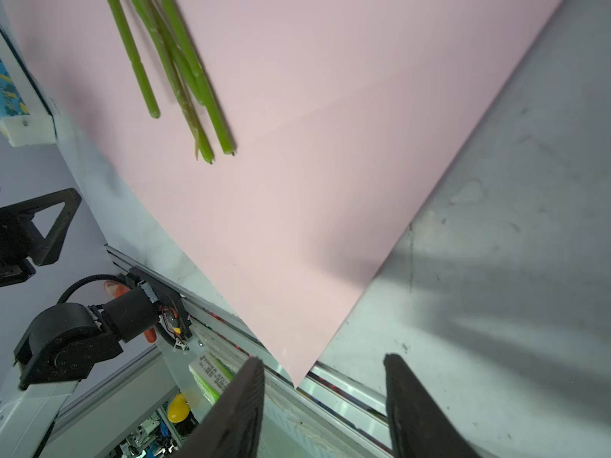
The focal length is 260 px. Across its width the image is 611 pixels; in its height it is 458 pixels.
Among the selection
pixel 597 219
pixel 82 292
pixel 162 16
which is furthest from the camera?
pixel 82 292

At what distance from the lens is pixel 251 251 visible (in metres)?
0.169

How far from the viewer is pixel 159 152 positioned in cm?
20.2

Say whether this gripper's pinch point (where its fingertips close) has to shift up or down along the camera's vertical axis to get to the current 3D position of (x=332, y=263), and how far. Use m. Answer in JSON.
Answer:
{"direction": "up", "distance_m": 0.033}

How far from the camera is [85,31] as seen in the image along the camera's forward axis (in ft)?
0.669

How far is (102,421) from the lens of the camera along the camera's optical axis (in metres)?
0.753

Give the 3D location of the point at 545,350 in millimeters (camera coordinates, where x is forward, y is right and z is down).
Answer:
(75, 73, 35)

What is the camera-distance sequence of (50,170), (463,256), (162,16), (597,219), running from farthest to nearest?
1. (50,170)
2. (162,16)
3. (463,256)
4. (597,219)

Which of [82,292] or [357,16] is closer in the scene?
[357,16]

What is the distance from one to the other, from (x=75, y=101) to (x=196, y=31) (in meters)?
0.292

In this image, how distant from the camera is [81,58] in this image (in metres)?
0.232

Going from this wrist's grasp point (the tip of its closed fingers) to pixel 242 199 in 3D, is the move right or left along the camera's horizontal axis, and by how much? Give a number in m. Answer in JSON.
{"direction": "left", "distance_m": 0.041}

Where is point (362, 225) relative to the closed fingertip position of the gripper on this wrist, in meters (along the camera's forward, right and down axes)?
(0.006, 0.018, -0.050)

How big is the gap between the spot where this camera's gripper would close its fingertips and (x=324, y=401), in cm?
12.0

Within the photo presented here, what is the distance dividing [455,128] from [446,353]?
0.264 feet

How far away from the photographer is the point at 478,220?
0.073m

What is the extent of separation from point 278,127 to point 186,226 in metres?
0.154

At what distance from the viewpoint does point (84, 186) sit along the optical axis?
0.490 meters

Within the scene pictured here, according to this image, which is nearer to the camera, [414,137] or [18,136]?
[414,137]

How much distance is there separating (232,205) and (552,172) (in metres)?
0.147

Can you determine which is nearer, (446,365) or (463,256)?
(463,256)

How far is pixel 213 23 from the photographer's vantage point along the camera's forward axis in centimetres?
11.0

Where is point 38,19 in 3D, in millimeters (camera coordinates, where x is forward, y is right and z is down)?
(273, -269, -199)

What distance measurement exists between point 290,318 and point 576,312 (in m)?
0.137

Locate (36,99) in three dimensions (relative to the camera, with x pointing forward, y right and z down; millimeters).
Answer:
(418, -413, -188)

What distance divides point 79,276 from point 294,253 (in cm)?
69.6

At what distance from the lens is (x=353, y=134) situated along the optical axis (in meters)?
0.088
